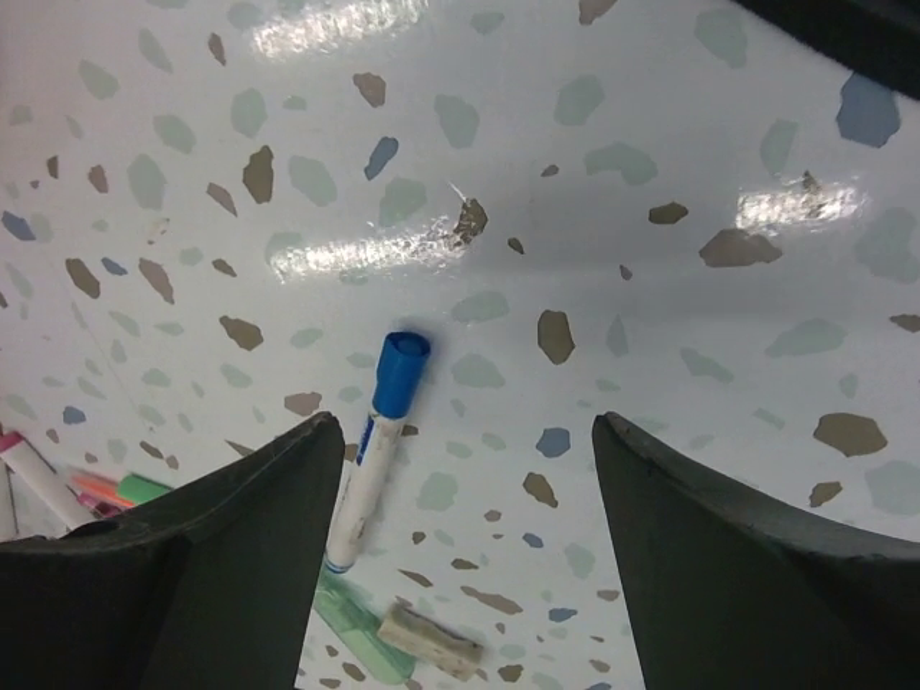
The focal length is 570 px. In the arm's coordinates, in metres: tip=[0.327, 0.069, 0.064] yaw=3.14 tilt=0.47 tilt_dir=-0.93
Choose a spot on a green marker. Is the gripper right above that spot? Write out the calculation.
Green marker: at (367, 633)
Spot straight below the gripper: (513, 333)
Gap right in the image ≈ -0.075 m
Gap up in the image ≈ -0.194 m
Image right, in the arm's axes = (cos(yaw), sin(yaw)) = (cos(3.14), sin(3.14)) = (-1.000, 0.002)
Image up, in the arm's axes = (-sin(yaw), cos(yaw)) = (-0.002, -1.000)
Move = gap right × image right + gap up × image up = -0.075 × (-1.000, 0.002) + (-0.194) × (-0.002, -1.000) = (0.075, 0.194) m
New position = tip + move = (0.327, 0.069) + (0.075, 0.194) = (0.402, 0.263) m
Length of the move = √(0.075² + 0.194²) = 0.208 m
Lined up (within 0.02 m)? 0.208 ≥ 0.02, so no
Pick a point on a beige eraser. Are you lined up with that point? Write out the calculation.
Beige eraser: at (429, 641)
Spot straight below the gripper: (513, 333)
Gap right in the image ≈ -0.038 m
Gap up in the image ≈ -0.184 m
Image right, in the arm's axes = (cos(yaw), sin(yaw)) = (cos(3.14), sin(3.14)) = (-1.000, 0.002)
Image up, in the arm's axes = (-sin(yaw), cos(yaw)) = (-0.002, -1.000)
Move = gap right × image right + gap up × image up = -0.038 × (-1.000, 0.002) + (-0.184) × (-0.002, -1.000) = (0.038, 0.184) m
New position = tip + move = (0.327, 0.069) + (0.038, 0.184) = (0.365, 0.253) m
Length of the move = √(0.038² + 0.184²) = 0.188 m
Lined up (within 0.02 m)? 0.188 ≥ 0.02, so no
